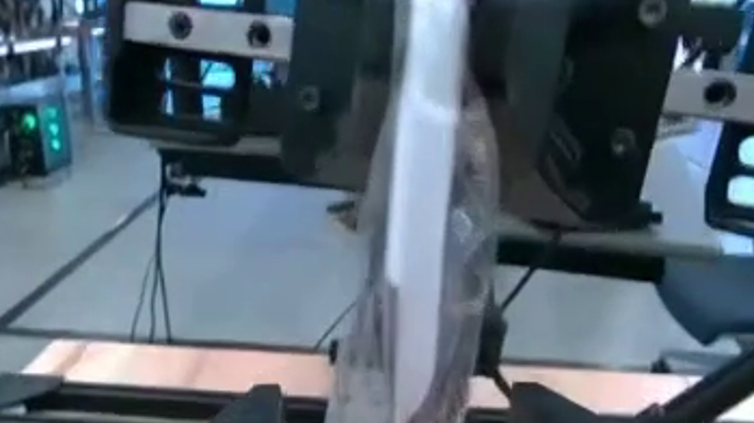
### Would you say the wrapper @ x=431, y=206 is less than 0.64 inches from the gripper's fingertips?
no

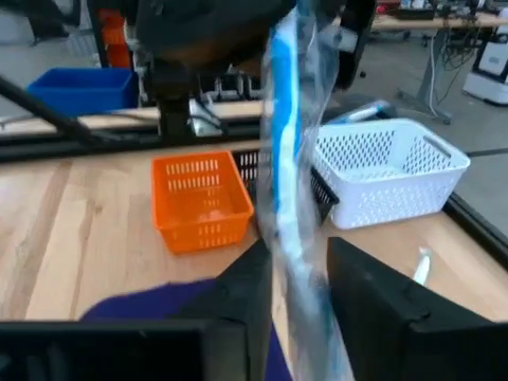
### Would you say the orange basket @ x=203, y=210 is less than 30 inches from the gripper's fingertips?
yes

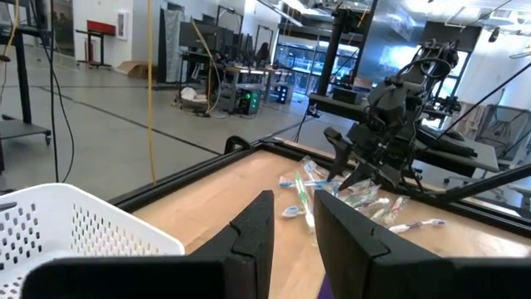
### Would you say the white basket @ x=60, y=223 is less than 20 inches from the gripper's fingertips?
yes

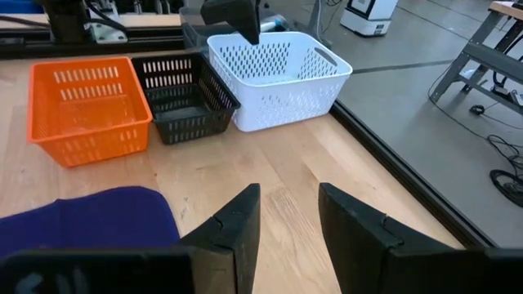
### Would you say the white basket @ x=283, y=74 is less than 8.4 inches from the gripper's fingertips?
no

